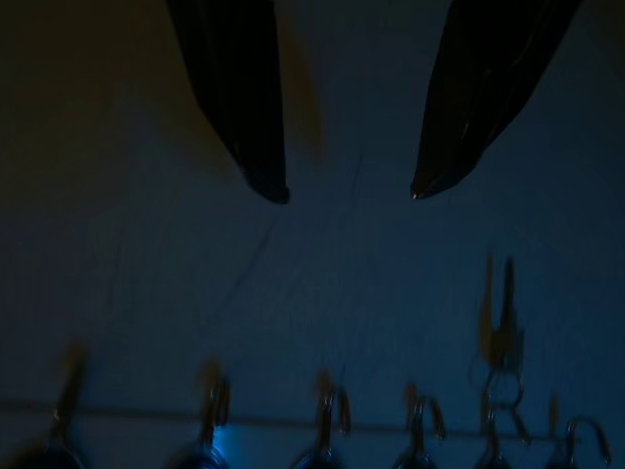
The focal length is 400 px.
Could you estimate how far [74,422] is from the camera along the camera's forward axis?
11.7 cm

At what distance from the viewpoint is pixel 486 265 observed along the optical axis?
180mm

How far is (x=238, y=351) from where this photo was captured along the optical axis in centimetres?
13.7

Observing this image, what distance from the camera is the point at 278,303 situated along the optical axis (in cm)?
14.4

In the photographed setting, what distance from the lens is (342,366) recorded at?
0.151 m

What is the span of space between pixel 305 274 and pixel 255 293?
0.066ft

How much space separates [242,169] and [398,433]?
127 millimetres

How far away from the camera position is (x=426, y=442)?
16.2 cm

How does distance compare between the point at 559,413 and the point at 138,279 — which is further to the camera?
the point at 559,413

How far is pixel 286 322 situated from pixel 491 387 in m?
0.102

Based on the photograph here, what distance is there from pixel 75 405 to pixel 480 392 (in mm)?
157

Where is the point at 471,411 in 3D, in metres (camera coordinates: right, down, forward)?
(0.070, 0.077, 0.171)

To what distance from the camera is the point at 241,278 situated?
0.455 feet

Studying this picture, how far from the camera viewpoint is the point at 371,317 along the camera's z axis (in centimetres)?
15.7

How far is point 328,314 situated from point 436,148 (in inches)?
3.08

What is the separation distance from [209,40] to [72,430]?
11.6 cm

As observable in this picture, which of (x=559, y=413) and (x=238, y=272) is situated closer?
(x=238, y=272)

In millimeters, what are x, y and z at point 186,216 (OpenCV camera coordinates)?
(-41, -6, 130)

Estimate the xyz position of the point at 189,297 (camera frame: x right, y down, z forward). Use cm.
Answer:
(-4.1, 2.1, 13.2)

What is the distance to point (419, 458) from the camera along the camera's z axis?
15.8cm
